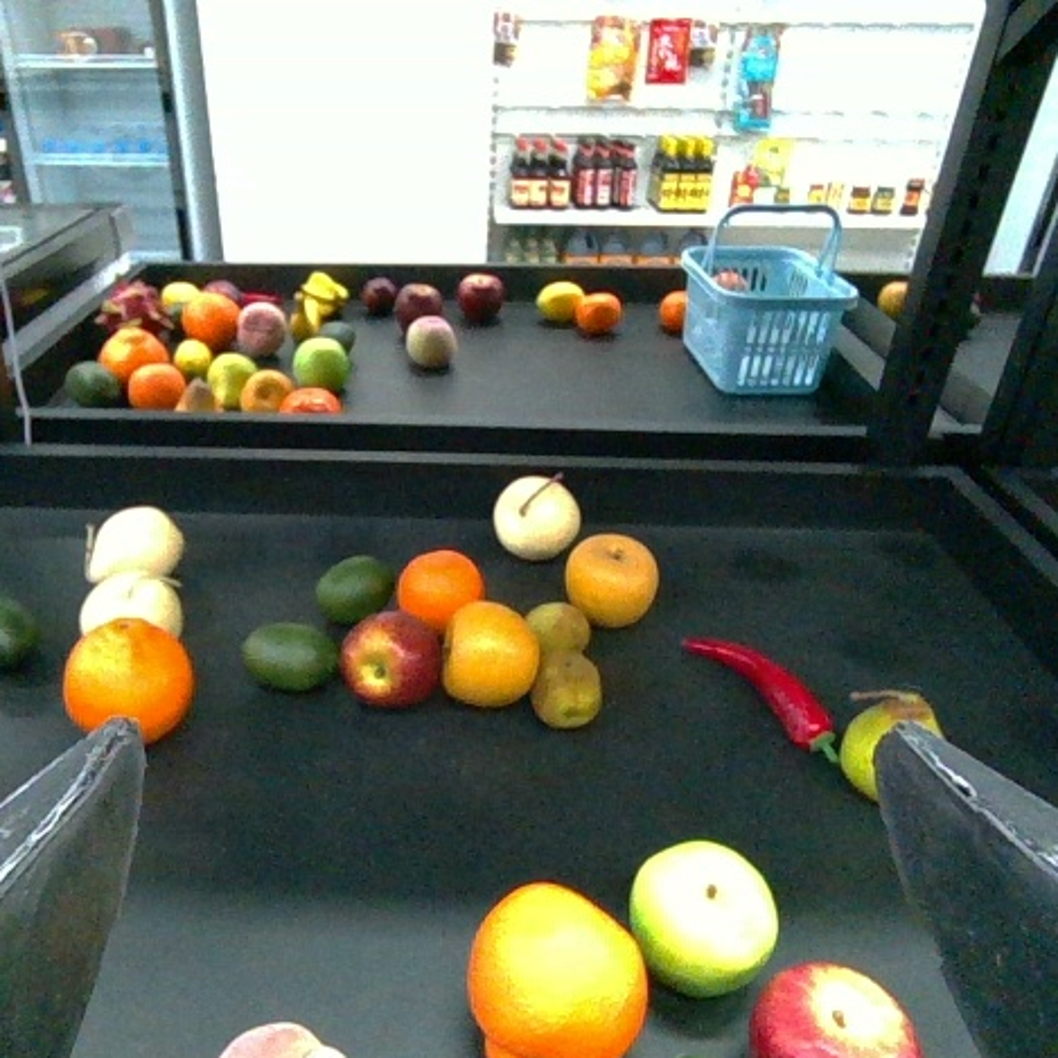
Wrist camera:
**Question:** If you traced a finger across the picture starting from its left side, would it hit the red chilli after the lemon?
(A) yes
(B) no
**Answer:** (A) yes

**Question:** If this photo were printed on thin paper and viewed from the front, which side would the red chilli be on, left or right?
(A) left
(B) right
**Answer:** (B) right

**Question:** Which of the red chilli or the lemon sits with a smaller gap to the image's upper border?
(A) the red chilli
(B) the lemon
**Answer:** (B) the lemon

**Question:** In the camera's view, which way would the lemon need to slide to line up with the red apple: left or right?
(A) right
(B) left
**Answer:** (B) left

**Question:** Moving straight at a fixed speed, which of the lemon or the red chilli would take the camera more seconds to touch?
(A) the lemon
(B) the red chilli
**Answer:** (A) the lemon

